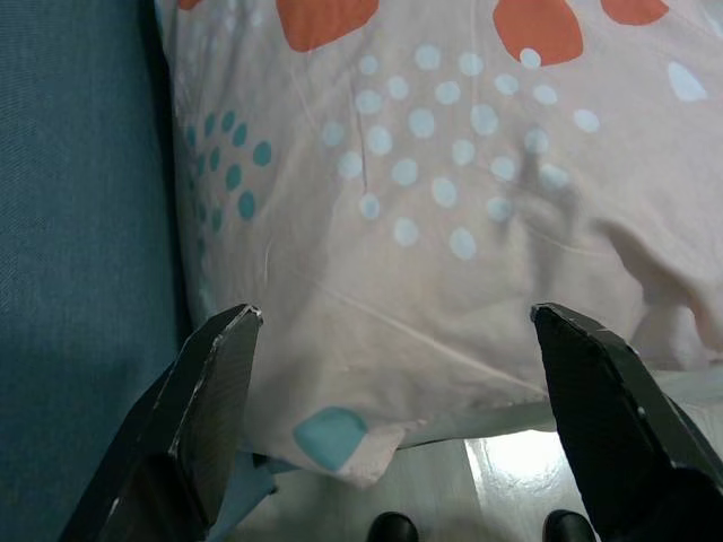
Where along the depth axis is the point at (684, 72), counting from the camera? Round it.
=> 0.24 m
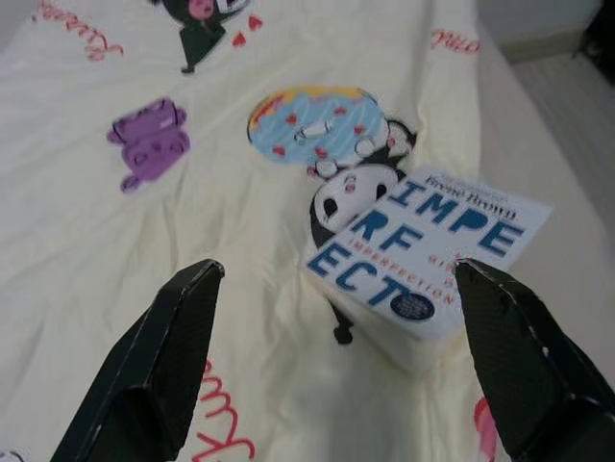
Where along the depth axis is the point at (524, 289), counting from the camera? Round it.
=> 0.08 m
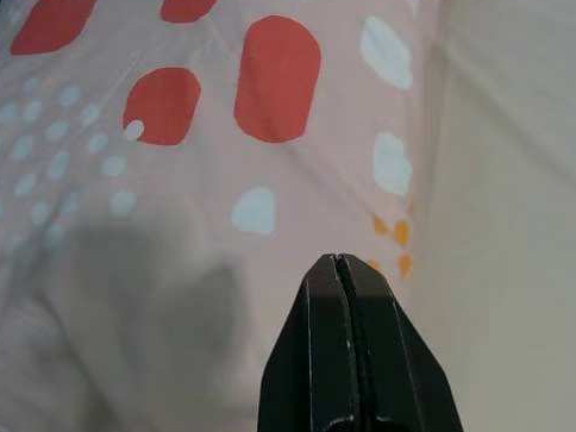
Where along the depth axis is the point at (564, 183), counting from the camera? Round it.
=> 0.38 m
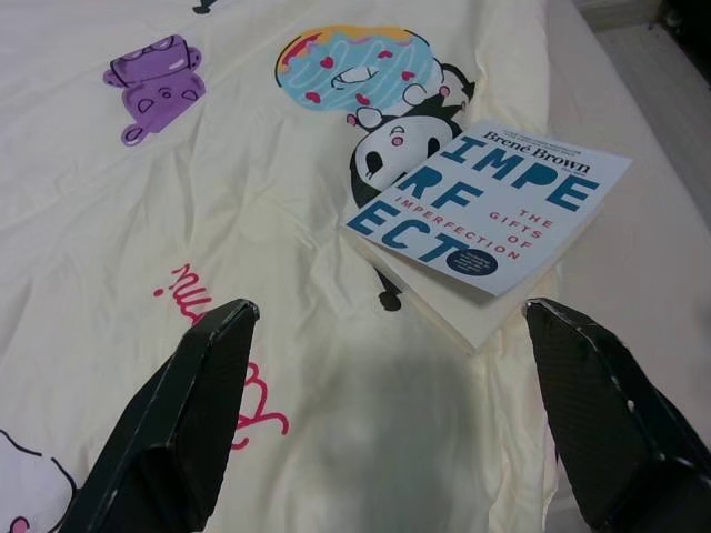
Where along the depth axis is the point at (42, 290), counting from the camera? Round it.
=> 0.31 m
